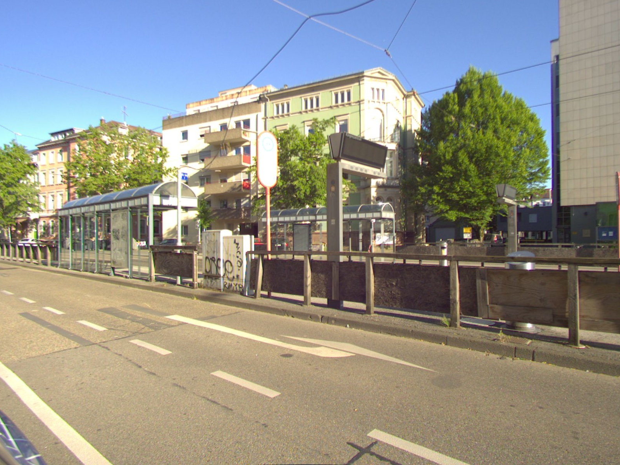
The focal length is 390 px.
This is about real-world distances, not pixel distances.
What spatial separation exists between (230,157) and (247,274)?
34.1 meters

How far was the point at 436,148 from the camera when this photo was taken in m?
33.1

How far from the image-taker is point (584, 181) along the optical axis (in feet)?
108

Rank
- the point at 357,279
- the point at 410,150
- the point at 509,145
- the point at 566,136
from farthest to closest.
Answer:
the point at 410,150 → the point at 566,136 → the point at 509,145 → the point at 357,279

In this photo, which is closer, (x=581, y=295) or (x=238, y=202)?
(x=581, y=295)

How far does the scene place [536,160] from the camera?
103ft

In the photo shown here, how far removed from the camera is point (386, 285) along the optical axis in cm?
634

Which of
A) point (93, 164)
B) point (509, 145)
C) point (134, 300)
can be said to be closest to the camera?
point (134, 300)

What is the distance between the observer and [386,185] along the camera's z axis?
114ft

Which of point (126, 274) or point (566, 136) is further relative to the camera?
point (566, 136)

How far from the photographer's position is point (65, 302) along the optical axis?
8.92 meters

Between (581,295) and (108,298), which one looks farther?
(108,298)

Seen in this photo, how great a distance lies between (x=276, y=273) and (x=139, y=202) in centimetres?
615

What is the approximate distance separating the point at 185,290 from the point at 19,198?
5720 centimetres

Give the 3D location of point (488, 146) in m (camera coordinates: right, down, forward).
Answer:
(12.78, -6.02, 27.74)

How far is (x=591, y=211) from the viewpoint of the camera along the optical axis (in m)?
32.7

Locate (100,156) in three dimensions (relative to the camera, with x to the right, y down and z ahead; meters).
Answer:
(-22.99, -8.10, 42.26)

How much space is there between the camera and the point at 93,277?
13.1 metres

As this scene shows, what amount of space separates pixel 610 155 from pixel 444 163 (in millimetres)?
14497

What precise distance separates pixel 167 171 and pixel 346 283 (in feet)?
137

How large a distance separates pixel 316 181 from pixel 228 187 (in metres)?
14.3

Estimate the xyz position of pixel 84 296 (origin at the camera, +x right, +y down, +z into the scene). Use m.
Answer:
(-5.61, 1.56, 9.61)

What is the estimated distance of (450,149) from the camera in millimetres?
30586
